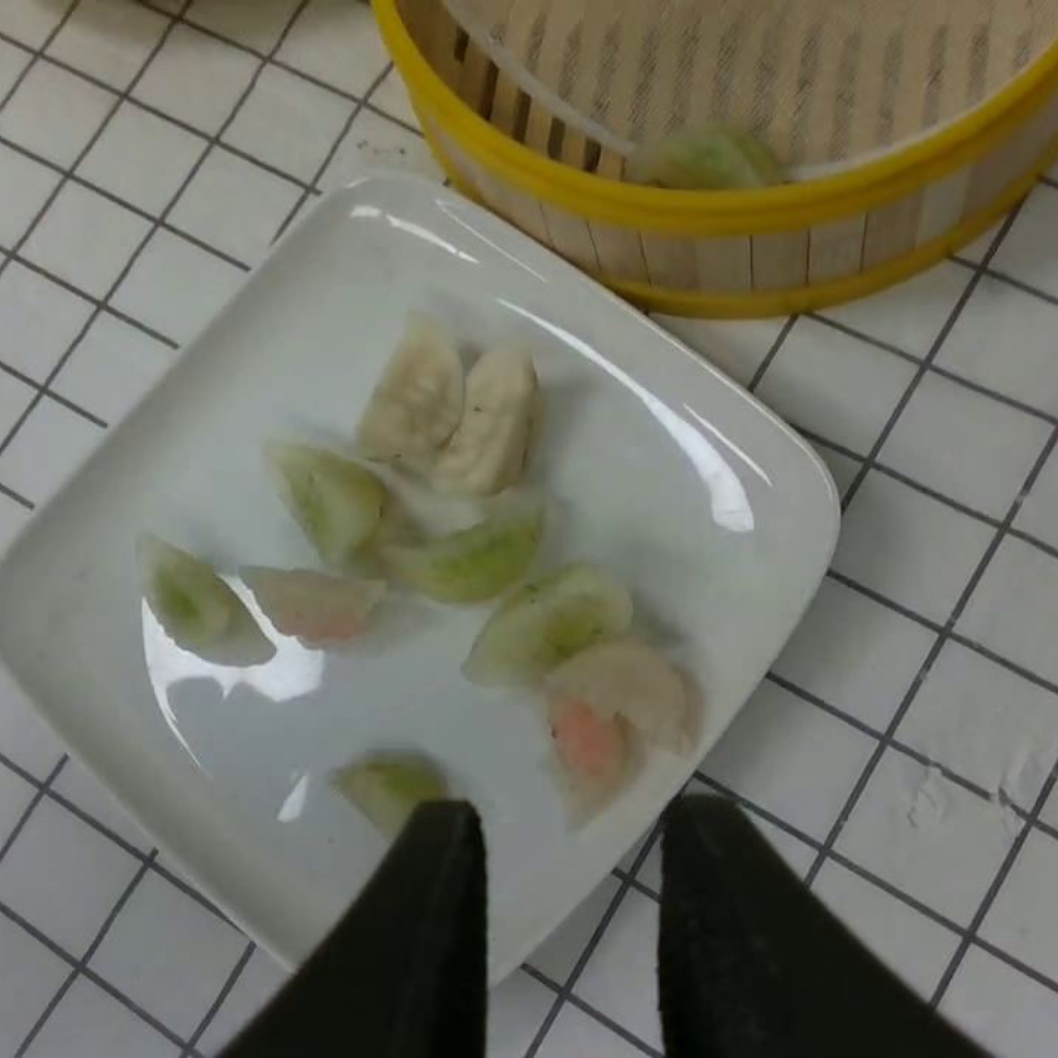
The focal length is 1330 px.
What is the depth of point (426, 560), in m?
0.452
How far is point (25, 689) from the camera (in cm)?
46.3
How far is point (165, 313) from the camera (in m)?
0.527
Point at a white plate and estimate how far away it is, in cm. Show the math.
Position in the image: (688, 482)
Endpoints: (174, 855), (654, 325)
Size in pixels = sqrt((654 - 174)**2 + (855 - 325)**2) = 715 px
Actual size ~ 24.3 cm
Distance = focal length * actual size / size in pixels = 1330 * 24.3 / 715 = 45.2 cm
